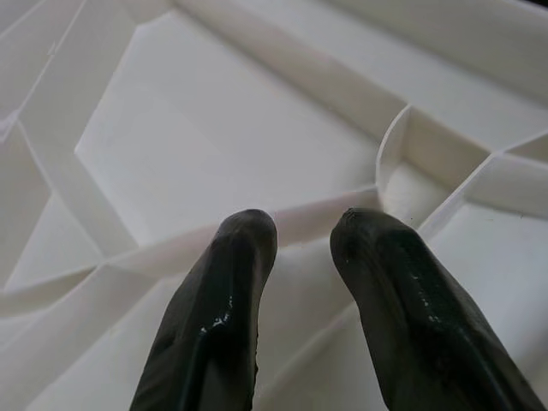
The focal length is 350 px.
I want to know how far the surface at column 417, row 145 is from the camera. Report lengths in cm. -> I'd estimate 12.3 cm.
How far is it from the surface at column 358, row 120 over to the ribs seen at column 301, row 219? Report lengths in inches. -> Estimated: 1.9 in.
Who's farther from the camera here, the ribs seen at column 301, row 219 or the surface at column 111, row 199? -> It would be the surface at column 111, row 199.
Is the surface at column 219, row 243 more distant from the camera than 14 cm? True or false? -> False.
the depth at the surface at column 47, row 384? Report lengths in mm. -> It's roughly 125 mm from the lens.
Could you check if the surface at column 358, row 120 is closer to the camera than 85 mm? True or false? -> False.
